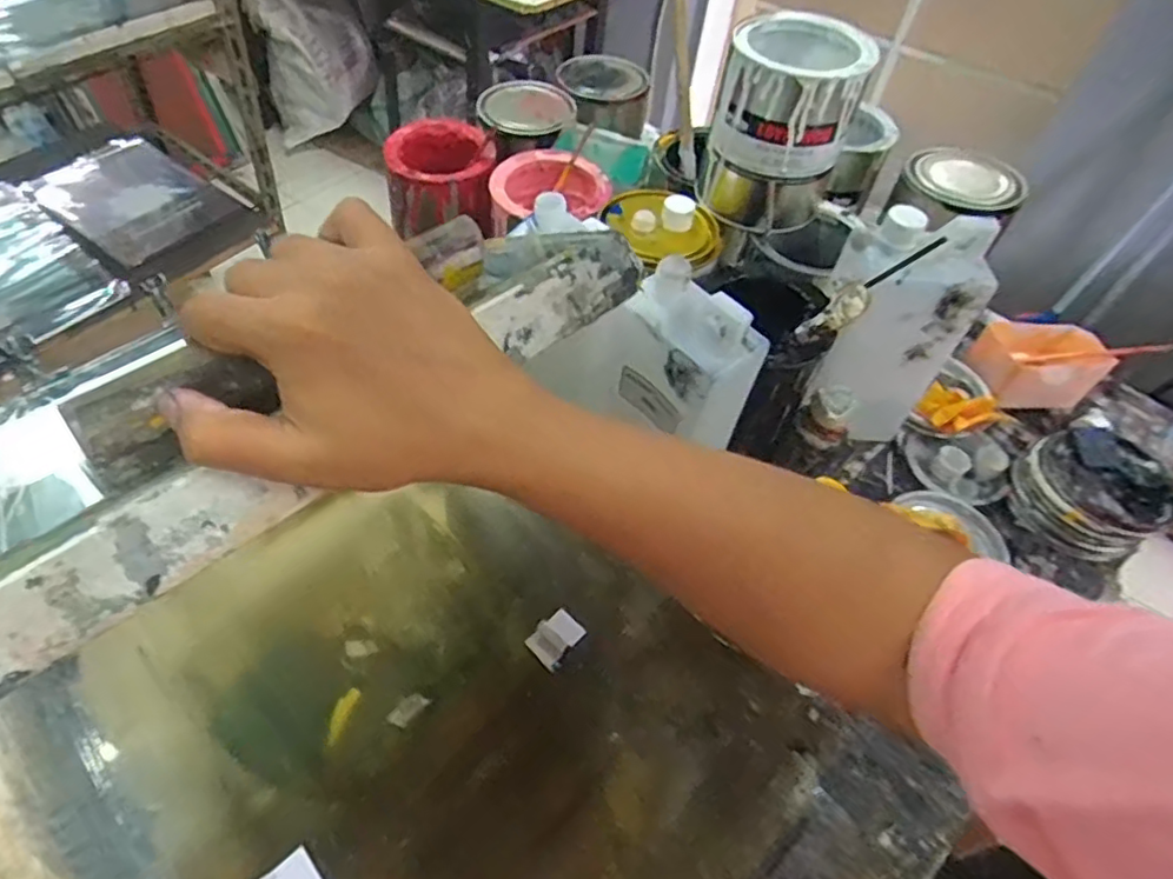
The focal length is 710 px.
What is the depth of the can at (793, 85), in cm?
57.2
